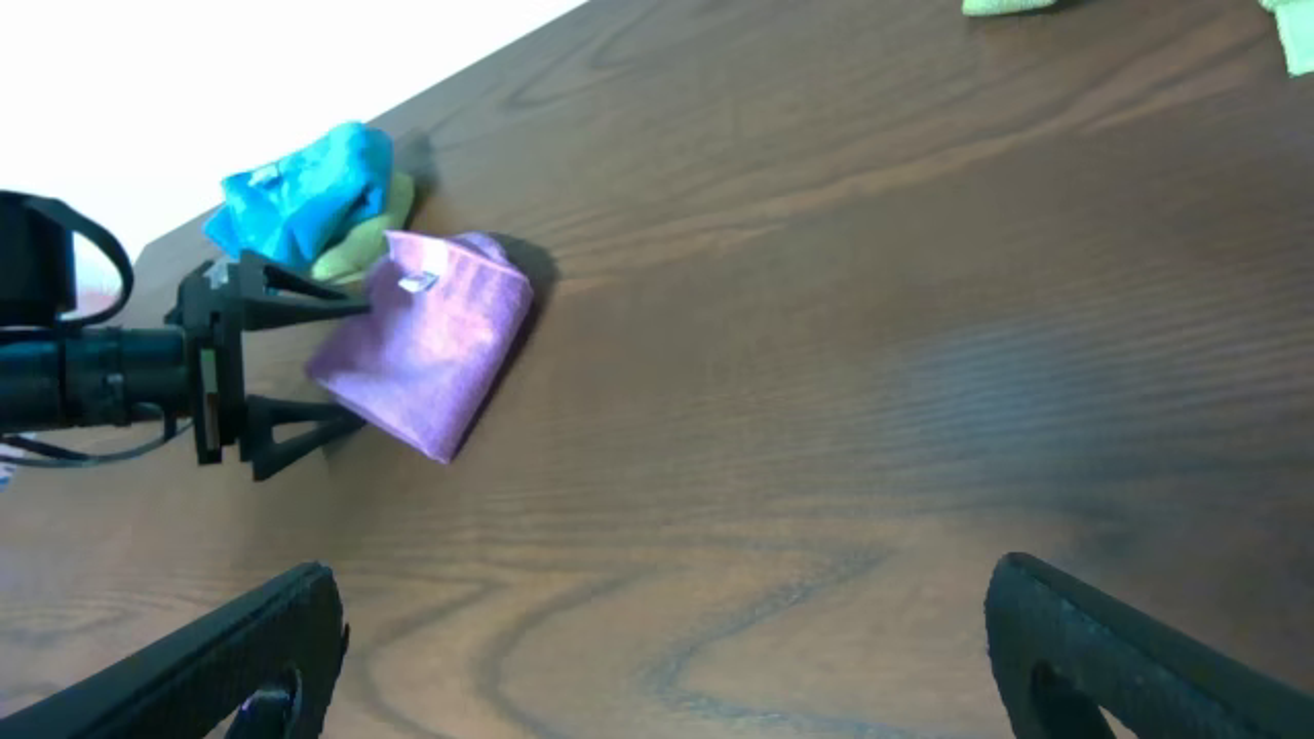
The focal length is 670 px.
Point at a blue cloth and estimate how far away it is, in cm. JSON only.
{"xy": [298, 202], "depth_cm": 54.8}
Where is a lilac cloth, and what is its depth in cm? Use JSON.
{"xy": [407, 360], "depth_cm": 42.4}
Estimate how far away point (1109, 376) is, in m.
0.245
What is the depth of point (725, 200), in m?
0.392
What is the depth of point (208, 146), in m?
0.828
